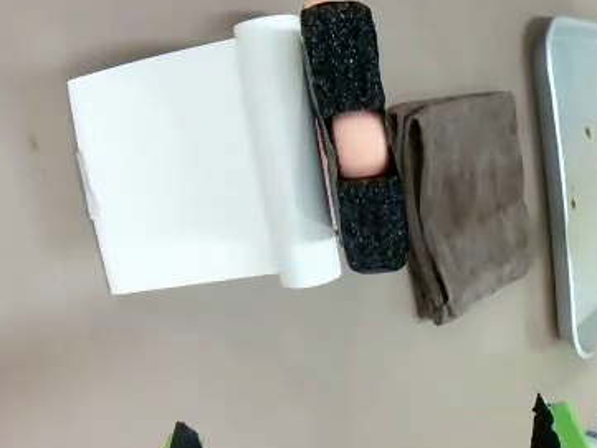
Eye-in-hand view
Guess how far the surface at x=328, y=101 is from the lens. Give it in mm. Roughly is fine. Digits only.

170

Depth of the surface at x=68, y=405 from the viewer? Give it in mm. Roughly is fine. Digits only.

261

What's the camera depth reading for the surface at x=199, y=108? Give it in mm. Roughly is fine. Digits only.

248

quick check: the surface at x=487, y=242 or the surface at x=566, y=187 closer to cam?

surface at x=487, y=242

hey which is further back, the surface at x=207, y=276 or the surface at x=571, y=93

surface at x=571, y=93

